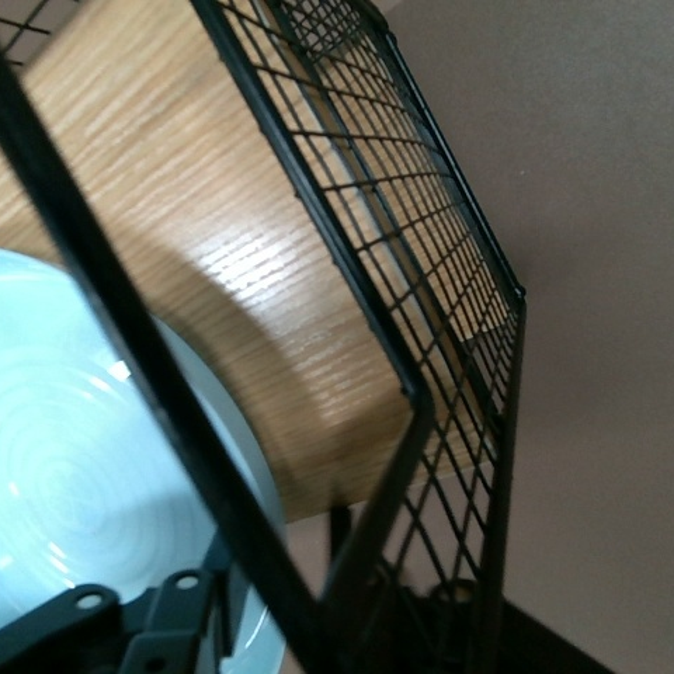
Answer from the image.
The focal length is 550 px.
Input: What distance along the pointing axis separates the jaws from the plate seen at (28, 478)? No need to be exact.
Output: Close to 4 centimetres.
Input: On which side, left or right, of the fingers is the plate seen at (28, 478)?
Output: Looks like left.
